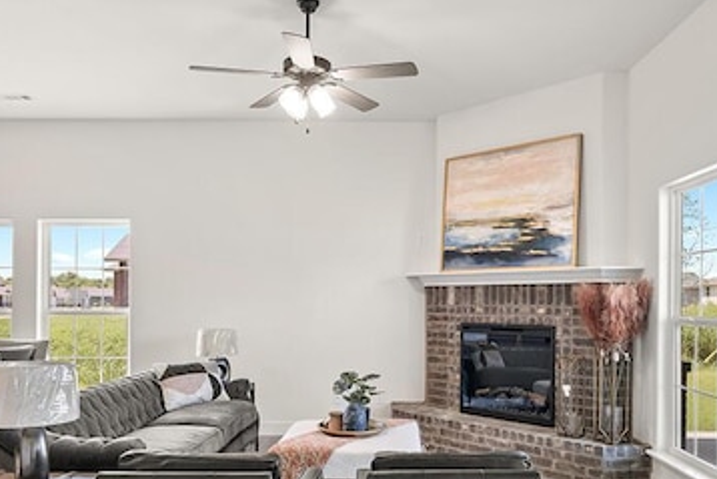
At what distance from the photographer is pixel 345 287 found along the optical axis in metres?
6.67

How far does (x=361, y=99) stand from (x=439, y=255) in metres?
2.47

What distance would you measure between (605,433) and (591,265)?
1321 millimetres

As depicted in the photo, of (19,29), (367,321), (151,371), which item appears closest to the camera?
(19,29)

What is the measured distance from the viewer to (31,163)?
693 centimetres

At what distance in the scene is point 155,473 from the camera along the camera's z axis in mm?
2175

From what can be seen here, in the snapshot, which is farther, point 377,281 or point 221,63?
point 377,281

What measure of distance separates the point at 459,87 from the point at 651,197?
71.8 inches

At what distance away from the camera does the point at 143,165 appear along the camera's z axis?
22.6 ft

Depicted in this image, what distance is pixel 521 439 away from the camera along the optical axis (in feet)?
17.0

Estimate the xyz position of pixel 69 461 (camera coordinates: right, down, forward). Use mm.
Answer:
(-1279, 992, 2975)

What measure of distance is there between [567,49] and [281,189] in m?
3.13

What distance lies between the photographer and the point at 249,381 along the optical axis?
6.10 m

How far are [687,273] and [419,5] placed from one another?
247cm

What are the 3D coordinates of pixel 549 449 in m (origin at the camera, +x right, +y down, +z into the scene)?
(1.47, 1.61, 4.96)

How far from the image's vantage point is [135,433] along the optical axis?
4583 millimetres

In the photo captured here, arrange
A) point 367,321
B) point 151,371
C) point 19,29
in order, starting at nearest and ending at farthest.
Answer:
point 19,29
point 151,371
point 367,321

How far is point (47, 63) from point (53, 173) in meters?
1.95

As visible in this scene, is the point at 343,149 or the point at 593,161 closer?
the point at 593,161

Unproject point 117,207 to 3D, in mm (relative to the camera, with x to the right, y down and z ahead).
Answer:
(-2382, -297, 6862)

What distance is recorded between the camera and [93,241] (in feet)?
22.8

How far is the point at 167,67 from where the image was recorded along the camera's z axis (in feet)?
17.3

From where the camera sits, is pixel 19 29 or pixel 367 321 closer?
pixel 19 29
